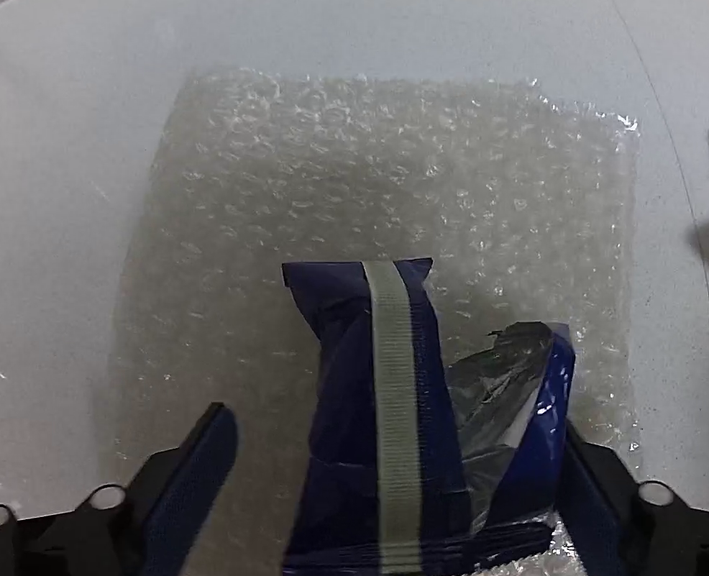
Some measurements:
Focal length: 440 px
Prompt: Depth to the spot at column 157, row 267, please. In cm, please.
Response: 15.1 centimetres

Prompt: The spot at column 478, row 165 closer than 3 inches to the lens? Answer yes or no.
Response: no

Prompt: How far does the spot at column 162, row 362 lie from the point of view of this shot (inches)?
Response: 5.5 inches

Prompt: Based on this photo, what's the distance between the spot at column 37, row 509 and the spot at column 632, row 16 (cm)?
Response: 38.1 centimetres

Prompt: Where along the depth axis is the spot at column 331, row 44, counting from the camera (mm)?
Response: 180 millimetres

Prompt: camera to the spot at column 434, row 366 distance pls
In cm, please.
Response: 9.5 centimetres

